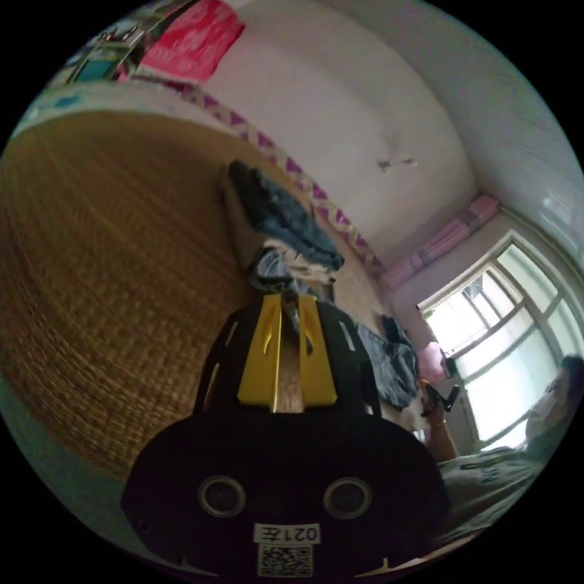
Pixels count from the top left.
In camera coordinates, the spot at pixel column 175, row 368 has a depth of 6.7 inches.
The spot at pixel column 181, row 169 has a depth from the camera of 14.7 inches.
Out of the spot at pixel column 345, row 281 and the spot at pixel column 444, row 266, closest to the camera is the spot at pixel column 345, row 281.
Of the two, the spot at pixel column 165, row 261 and the spot at pixel column 211, row 287, the one nearest the camera is the spot at pixel column 165, row 261.
The spot at pixel column 181, row 169 lies at a distance from the spot at pixel column 211, row 287 of about 15.4 inches.
The straight-line distance between the spot at pixel column 444, row 266 and the spot at pixel column 345, row 281 is 77.7 inches.
